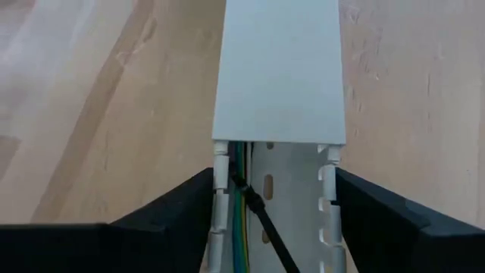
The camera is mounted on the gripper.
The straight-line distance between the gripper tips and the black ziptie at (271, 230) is 3.0 cm.
